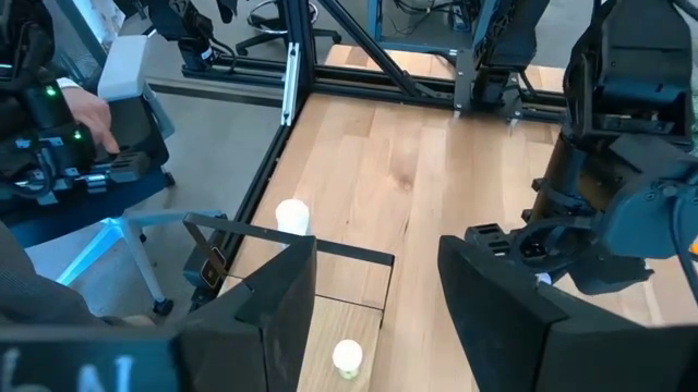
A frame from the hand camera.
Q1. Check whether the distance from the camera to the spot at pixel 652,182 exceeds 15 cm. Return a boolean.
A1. True

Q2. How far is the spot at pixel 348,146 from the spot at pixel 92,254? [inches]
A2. Approximately 45.1 in.

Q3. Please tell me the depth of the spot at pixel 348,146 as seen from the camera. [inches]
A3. I'd say 25.0 in.

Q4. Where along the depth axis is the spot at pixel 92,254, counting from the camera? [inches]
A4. Looks like 49.1 in.

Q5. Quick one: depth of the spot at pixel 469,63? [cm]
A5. It's about 72.7 cm away.

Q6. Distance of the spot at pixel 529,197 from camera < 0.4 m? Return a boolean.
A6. False

